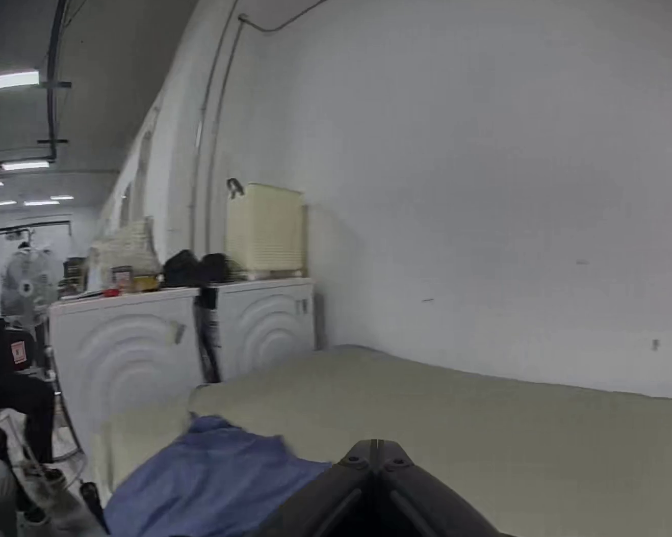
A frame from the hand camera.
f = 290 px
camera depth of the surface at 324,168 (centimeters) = 167.2
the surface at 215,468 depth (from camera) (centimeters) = 46.0
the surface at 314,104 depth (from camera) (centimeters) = 175.1
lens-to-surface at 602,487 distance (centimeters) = 25.8
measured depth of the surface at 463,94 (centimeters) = 110.6
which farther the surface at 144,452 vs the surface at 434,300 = surface at 434,300
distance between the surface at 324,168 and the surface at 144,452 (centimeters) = 158.7
